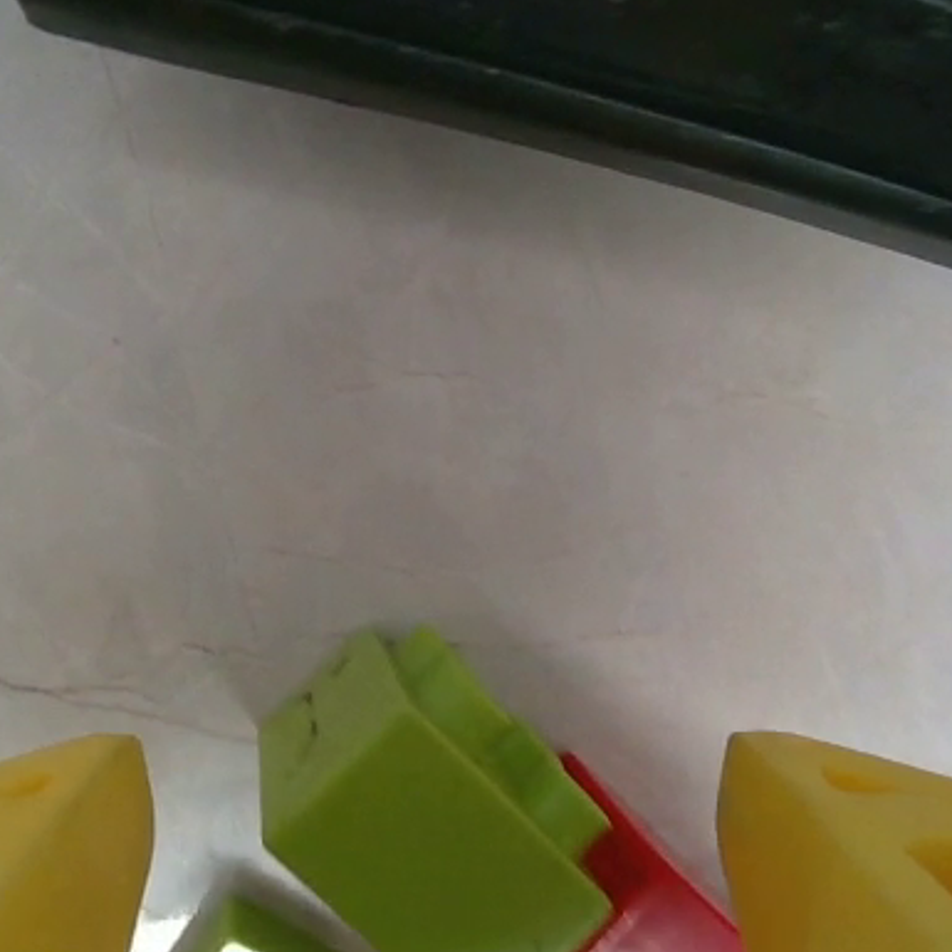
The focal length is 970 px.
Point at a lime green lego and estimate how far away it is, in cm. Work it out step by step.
Pixel: (421, 809)
Endpoints: (341, 914), (528, 731)
Size in the image = √((528 - 341)² + (914 - 731)²) = 262 px
True size ≈ 2.6 cm
Distance from the camera = focal length · true size / size in the image = 970 · 2.6 / 262 = 9.6 cm
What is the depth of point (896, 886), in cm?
6.3
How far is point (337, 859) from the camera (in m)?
0.09
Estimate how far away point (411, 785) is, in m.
0.09
